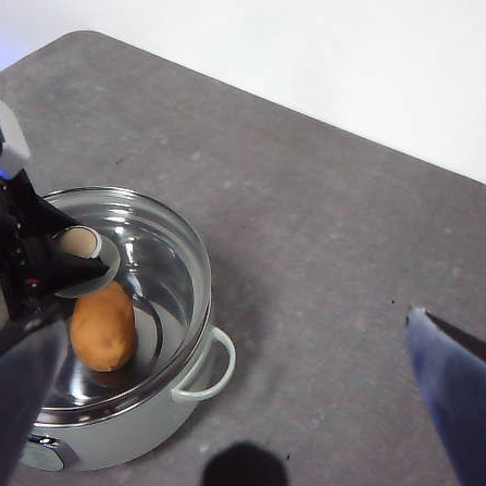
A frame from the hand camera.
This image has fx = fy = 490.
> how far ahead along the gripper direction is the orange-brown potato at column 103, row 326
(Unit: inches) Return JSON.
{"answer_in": 11.5}
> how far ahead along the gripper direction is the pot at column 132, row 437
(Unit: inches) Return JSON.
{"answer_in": 8.6}
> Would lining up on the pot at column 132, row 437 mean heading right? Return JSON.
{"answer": false}
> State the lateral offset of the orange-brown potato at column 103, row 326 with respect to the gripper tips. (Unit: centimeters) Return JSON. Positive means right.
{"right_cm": -12.8}
